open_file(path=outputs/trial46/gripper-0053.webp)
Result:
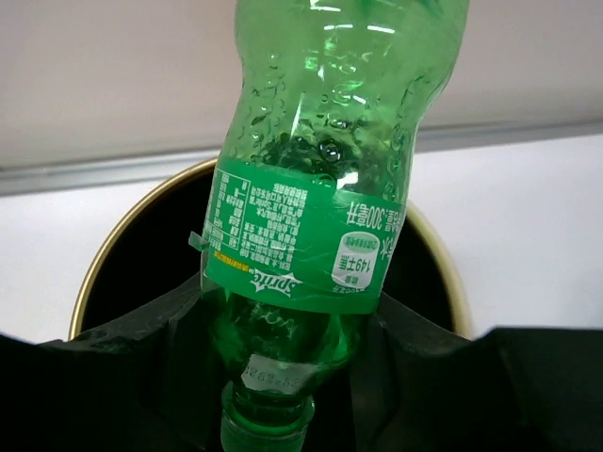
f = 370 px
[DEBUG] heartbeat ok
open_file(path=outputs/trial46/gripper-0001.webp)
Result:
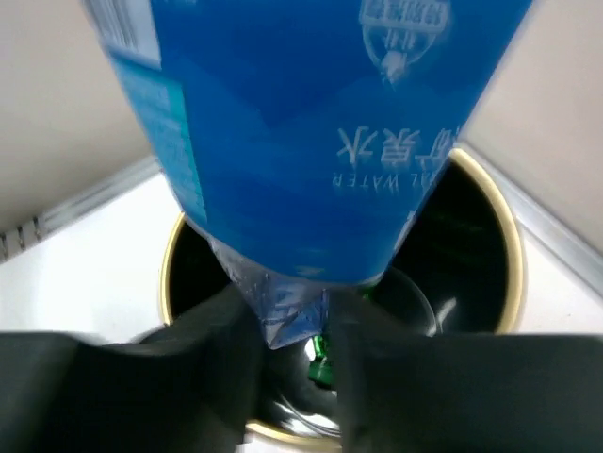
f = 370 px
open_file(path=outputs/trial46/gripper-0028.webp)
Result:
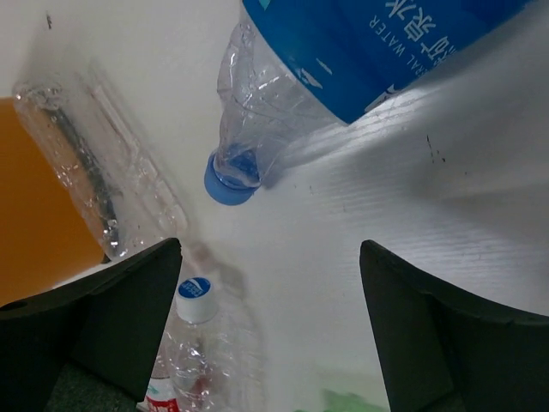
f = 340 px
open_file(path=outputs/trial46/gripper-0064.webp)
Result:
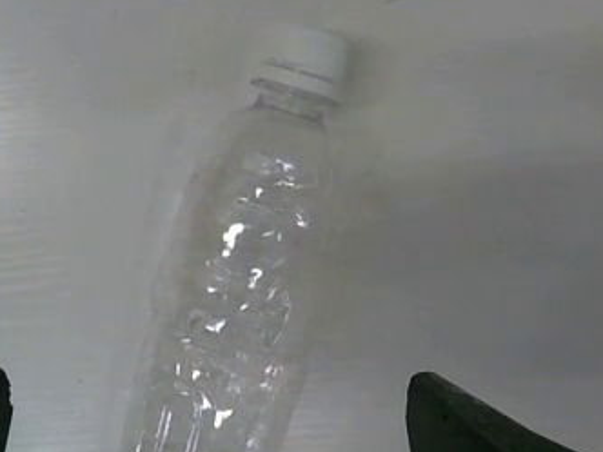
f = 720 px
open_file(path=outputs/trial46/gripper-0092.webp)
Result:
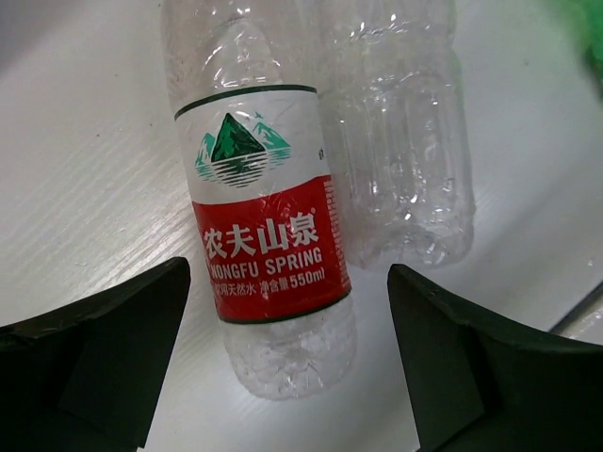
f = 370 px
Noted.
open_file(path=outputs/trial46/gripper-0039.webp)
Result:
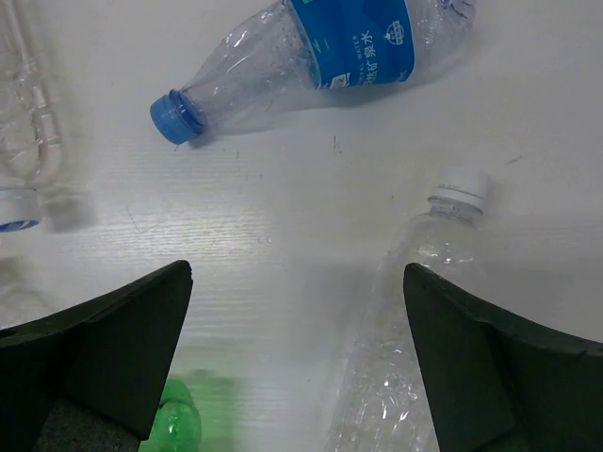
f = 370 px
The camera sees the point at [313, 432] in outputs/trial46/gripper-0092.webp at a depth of 0.217 metres.
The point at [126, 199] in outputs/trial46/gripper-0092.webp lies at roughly 0.194 metres from the camera.
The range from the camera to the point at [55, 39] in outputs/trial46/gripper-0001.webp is 0.503 metres.
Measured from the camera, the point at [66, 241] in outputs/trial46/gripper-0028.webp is 0.355 metres away.
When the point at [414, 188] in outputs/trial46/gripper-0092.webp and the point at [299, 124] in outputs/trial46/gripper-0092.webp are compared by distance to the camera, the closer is the point at [299, 124] in outputs/trial46/gripper-0092.webp.
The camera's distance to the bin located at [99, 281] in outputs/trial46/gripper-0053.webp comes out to 0.219 metres.
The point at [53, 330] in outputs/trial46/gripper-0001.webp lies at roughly 0.526 metres from the camera.
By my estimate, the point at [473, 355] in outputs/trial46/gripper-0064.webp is 0.329 metres from the camera.
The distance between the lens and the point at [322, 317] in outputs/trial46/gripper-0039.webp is 0.256 metres.
